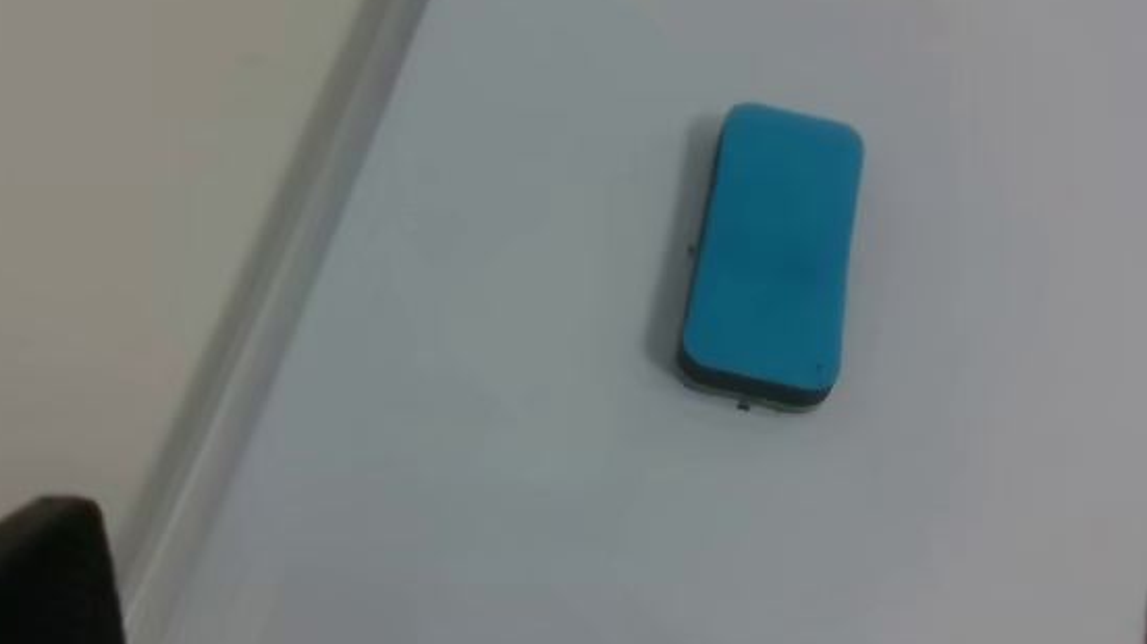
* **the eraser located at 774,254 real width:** 0.05 metres
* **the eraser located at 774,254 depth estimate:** 0.39 metres
